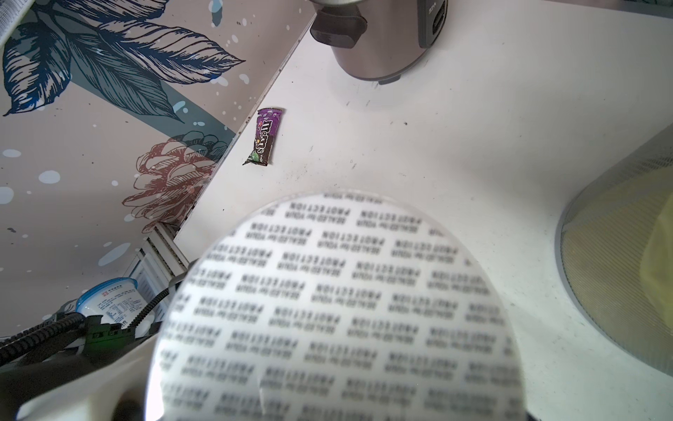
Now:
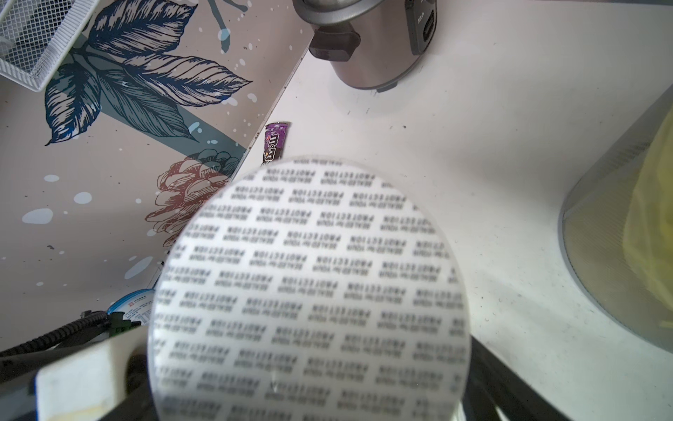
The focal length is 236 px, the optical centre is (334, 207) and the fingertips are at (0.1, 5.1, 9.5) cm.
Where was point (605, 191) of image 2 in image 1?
[614, 209]
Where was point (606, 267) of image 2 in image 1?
[602, 284]
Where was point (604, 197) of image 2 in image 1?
[613, 215]
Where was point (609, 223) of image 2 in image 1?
[614, 242]
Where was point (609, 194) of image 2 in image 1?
[620, 213]
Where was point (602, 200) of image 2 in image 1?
[610, 218]
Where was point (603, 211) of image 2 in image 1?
[610, 229]
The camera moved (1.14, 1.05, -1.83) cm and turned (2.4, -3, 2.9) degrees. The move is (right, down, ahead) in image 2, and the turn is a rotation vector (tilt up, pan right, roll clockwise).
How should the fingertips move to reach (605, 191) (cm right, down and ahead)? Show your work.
Same point in image 1: (614, 209)
Lens distortion: small
Corrected for the turn = (614, 209) rotated by (-2.4, 3, -2.9) degrees = (646, 204)
Parallax in x = 646 - 605 = 41 px
Pixels from centre = 646 - 334 = 312 px
Depth = (focal length * move right - pixels from centre * move ahead) / parallax = (236 * 1.14 - 312 * (-1.83)) / 41 = (269.04 - (-570.96)) / 41 = 840 / 41 = 20.5 cm
Right of the camera = (x - centre x) * depth / focal length = (605 - 334) * 20.5 / 236 = 23.5 cm
Down from the camera = (y - centre y) * depth / focal length = (191 - 207) * 20.5 / 236 = -1.4 cm
From the fingertips = (right, down, depth) - fingertips = (23.5, -1.4, 20.5) - (0.1, 5.1, 9.5) = (23.4, -6.5, 11.0) cm
Between the fingers? no
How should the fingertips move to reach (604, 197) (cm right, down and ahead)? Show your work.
Same point in image 1: (613, 215)
Lens distortion: small
Corrected for the turn = (613, 215) rotated by (-2.4, 3, -2.9) degrees = (645, 210)
Parallax in x = 645 - 604 = 41 px
Pixels from centre = 645 - 334 = 311 px
Depth = (focal length * move right - pixels from centre * move ahead) / parallax = (236 * 1.14 - 311 * (-1.83)) / 41 = (269.04 - (-569.13)) / 41 = 838.17 / 41 = 20.4 cm
Right of the camera = (x - centre x) * depth / focal length = (604 - 334) * 20.4 / 236 = 23.3 cm
Down from the camera = (y - centre y) * depth / focal length = (197 - 207) * 20.4 / 236 = -0.9 cm
From the fingertips = (right, down, depth) - fingertips = (23.3, -0.9, 20.4) - (0.1, 5.1, 9.5) = (23.2, -6.0, 10.9) cm
Between the fingers? no
